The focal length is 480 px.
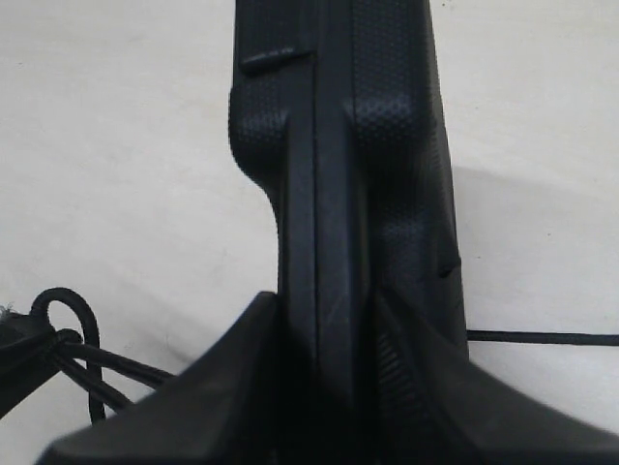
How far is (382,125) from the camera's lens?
0.11m

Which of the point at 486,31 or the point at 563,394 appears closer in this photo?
the point at 563,394

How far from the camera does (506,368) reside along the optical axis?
0.917 feet

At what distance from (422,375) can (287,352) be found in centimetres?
3.4

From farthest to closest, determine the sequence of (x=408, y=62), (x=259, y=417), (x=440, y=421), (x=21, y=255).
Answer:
1. (x=21, y=255)
2. (x=408, y=62)
3. (x=259, y=417)
4. (x=440, y=421)

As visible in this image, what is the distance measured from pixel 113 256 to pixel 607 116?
1.211ft

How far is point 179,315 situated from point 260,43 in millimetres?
276

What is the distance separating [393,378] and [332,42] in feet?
0.26

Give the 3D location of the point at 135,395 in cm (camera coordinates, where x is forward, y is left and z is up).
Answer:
(34.8, 12.5, -13.4)

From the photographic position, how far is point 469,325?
0.954 ft

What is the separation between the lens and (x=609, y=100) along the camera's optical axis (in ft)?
1.00

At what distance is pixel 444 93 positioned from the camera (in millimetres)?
339

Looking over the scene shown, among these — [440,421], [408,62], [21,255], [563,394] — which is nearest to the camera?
[440,421]

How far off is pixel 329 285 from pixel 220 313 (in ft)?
0.85

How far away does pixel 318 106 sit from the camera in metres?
0.11

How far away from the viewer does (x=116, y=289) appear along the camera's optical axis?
0.38m

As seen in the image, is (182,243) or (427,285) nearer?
(427,285)

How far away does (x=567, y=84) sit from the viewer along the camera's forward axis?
0.32 m

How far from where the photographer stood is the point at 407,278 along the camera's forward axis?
13.3 centimetres

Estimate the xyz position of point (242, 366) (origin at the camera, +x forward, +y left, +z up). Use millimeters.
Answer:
(79, 11, -26)

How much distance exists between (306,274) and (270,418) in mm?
30

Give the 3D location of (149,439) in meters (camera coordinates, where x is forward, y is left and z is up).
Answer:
(0.056, 0.018, -0.027)
